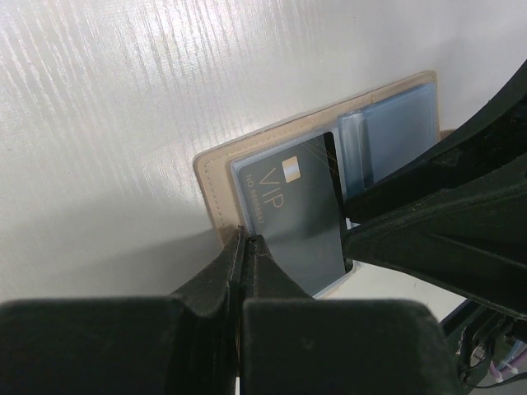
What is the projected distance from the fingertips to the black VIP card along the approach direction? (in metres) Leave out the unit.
0.018
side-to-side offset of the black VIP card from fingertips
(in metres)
right 0.018
